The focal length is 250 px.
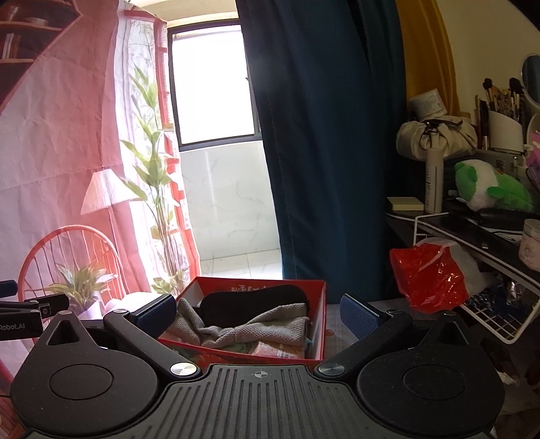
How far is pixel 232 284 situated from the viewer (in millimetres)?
568

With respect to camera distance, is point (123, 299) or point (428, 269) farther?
point (123, 299)

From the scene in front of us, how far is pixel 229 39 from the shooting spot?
1.815 meters

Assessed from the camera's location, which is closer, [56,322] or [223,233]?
[56,322]

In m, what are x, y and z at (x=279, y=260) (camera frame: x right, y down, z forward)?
(0.185, 0.202, 2.106)

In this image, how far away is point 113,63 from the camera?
0.637 meters

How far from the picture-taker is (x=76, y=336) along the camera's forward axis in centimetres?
6.2

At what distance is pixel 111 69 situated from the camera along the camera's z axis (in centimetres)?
63.6

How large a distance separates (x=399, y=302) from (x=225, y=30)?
99.40 inches

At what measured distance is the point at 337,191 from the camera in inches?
21.11

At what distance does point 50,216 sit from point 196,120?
184.6 centimetres

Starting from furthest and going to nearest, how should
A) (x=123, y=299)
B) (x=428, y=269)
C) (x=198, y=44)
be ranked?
(x=198, y=44) > (x=123, y=299) > (x=428, y=269)

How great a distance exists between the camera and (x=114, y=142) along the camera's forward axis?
0.718 meters

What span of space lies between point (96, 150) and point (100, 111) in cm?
13.9

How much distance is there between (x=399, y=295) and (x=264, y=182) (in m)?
1.709

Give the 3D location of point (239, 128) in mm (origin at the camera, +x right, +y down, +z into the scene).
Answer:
(-164, -960, 2103)

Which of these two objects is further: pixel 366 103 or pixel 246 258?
pixel 246 258

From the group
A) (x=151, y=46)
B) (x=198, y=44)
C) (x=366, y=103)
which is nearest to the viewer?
(x=366, y=103)

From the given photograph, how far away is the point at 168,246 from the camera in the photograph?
104.7 cm

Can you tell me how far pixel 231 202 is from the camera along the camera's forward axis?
2.183 meters

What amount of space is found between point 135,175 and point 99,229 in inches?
10.53

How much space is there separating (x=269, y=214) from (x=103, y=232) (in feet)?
5.486

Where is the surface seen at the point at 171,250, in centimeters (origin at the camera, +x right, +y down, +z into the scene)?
(-37.7, 6.2, 106.5)
